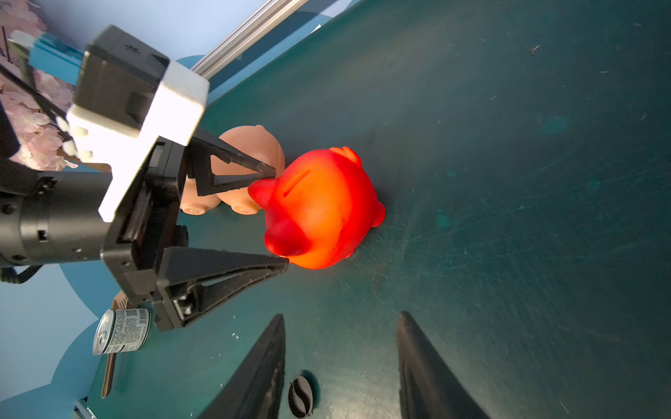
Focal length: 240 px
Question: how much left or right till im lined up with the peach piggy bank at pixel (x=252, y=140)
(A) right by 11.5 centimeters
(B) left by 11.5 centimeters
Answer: B

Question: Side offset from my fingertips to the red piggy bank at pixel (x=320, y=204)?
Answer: left by 1.4 centimeters

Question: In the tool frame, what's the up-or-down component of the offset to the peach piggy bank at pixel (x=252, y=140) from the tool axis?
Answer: up by 0.9 centimeters

